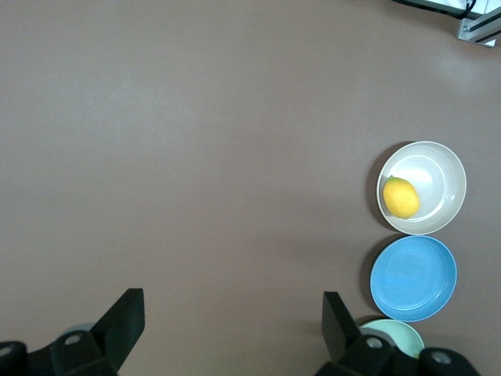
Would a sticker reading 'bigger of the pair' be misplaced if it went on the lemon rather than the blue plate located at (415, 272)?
yes
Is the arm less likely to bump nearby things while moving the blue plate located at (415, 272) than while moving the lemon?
no
